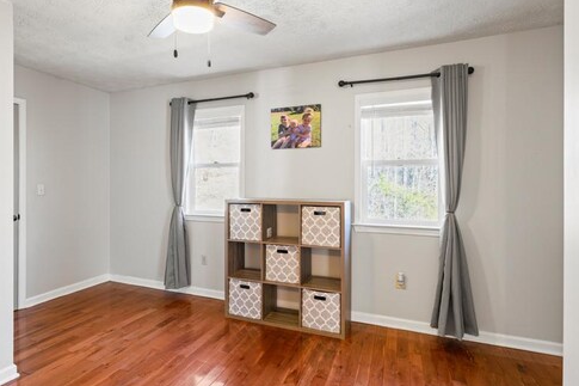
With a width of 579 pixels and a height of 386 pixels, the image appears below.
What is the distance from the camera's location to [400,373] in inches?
95.8

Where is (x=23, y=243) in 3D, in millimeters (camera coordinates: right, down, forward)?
(-2849, 535, 3344)

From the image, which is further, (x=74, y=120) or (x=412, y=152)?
(x=74, y=120)

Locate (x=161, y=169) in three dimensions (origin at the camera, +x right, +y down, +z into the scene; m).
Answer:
(-1.62, -0.30, 4.08)

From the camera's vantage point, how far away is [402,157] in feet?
10.6

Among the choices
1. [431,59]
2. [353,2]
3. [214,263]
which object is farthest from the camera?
[214,263]

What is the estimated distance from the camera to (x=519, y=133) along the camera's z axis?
9.40 feet

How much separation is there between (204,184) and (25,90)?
213cm

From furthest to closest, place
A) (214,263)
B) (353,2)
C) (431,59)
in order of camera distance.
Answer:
(214,263) → (431,59) → (353,2)

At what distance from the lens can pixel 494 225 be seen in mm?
2928

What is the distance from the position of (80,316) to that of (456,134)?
12.8 feet

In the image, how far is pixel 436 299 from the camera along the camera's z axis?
2971 mm

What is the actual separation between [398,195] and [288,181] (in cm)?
109

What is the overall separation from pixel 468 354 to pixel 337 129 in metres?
2.21

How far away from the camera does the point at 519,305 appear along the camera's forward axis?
287 centimetres

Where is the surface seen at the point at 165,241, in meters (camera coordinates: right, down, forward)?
(-1.57, 0.61, 4.07)

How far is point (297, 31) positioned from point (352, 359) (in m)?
2.64

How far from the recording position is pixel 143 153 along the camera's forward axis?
417 centimetres

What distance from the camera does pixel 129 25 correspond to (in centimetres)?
256

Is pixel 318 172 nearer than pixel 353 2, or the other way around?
pixel 353 2

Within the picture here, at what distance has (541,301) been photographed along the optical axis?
282 centimetres

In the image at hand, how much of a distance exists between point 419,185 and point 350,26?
1.53 m
